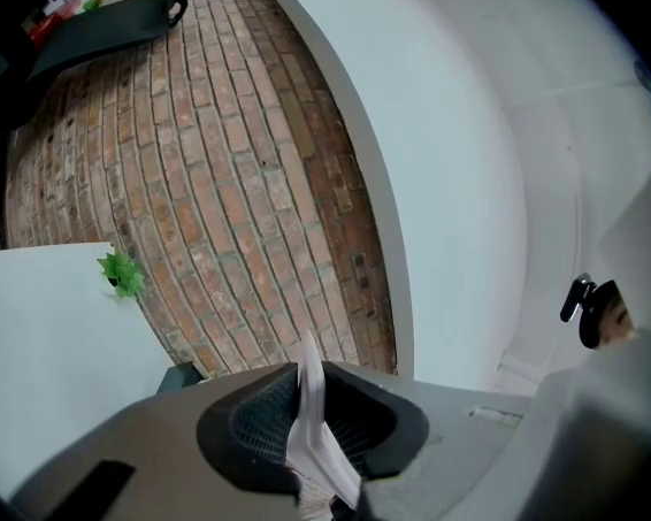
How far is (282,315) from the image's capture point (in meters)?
0.469

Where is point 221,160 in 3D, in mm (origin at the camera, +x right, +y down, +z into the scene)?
(-259, -263, 369)

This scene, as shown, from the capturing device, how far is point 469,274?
23.34 inches

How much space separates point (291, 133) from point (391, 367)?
3.127 feet

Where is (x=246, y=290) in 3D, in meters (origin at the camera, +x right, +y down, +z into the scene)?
(-0.207, 0.078, 0.424)

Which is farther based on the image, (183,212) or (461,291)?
(461,291)

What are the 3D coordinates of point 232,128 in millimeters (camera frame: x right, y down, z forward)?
(-238, -361, 369)

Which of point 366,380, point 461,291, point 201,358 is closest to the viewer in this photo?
point 366,380

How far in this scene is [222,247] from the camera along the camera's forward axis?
0.392 metres

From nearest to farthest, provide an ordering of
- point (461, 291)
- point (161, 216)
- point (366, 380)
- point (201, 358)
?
point (366, 380) → point (161, 216) → point (201, 358) → point (461, 291)

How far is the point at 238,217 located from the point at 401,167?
43.3 centimetres

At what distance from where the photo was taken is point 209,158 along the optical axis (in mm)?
357

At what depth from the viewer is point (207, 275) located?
1.251 ft

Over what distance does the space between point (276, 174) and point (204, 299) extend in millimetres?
383

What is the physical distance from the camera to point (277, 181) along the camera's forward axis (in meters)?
0.432

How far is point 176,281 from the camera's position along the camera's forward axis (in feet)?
1.143

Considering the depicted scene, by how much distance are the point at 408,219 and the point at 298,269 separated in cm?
32.2

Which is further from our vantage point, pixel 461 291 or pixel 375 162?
pixel 461 291

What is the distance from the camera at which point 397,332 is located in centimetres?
57.5

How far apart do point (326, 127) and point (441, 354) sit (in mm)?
923

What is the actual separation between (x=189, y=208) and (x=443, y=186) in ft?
2.359

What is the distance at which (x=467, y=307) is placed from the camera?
2.046 ft

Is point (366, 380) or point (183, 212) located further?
point (183, 212)
